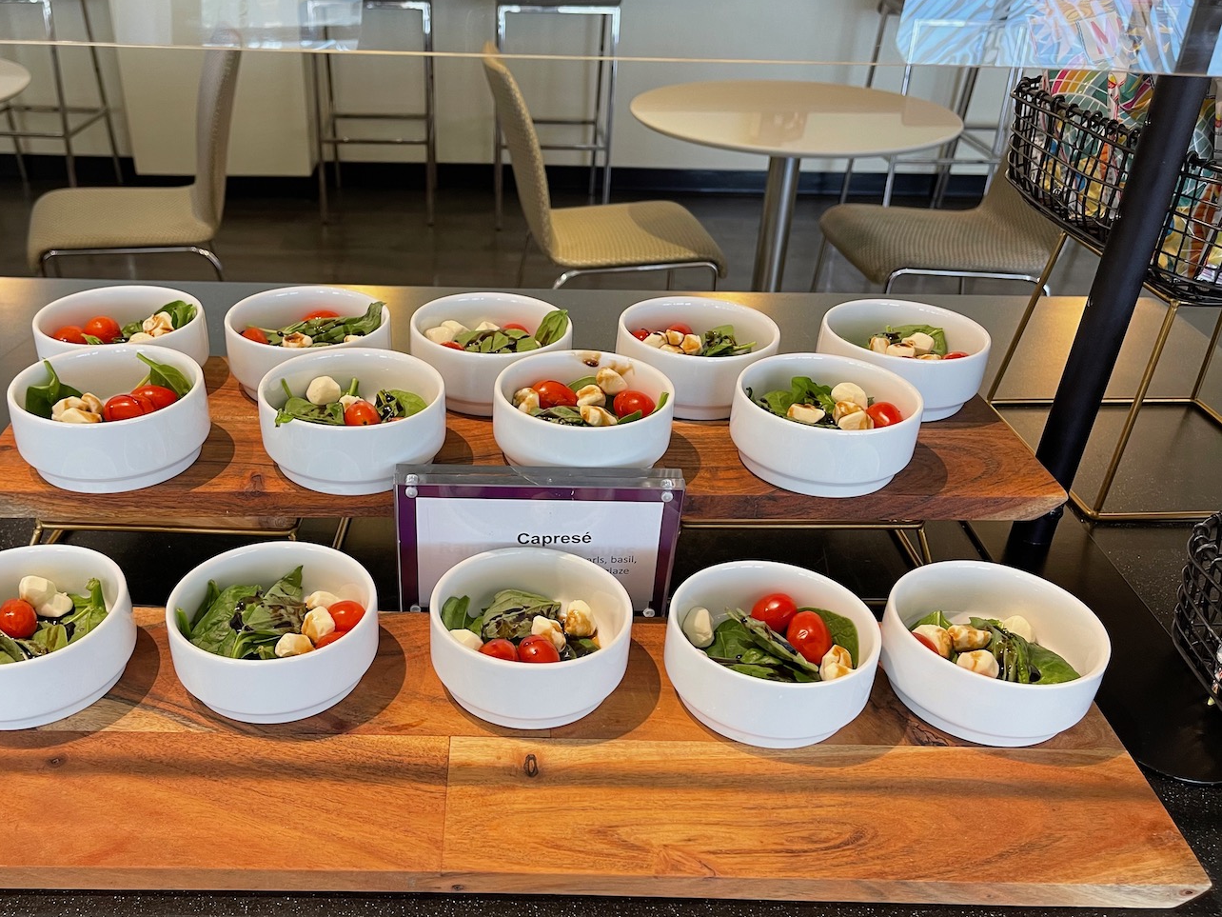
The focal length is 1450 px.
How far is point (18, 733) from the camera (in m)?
0.85
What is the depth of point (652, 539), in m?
0.91
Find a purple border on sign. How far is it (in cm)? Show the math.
Location: (534, 492)
Edge pixels: (394, 524), (679, 524)
Span in the image = 679 - 394 = 285 px
Actual span ≈ 17.7 cm
Depth = focal length × actual span / span in the image = 1450 × 17.7 / 285 = 90.1 cm
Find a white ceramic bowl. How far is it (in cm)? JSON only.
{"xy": [36, 675], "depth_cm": 81.7}
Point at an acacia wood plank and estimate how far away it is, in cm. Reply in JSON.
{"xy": [699, 452], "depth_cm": 98.2}
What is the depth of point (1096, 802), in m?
0.83
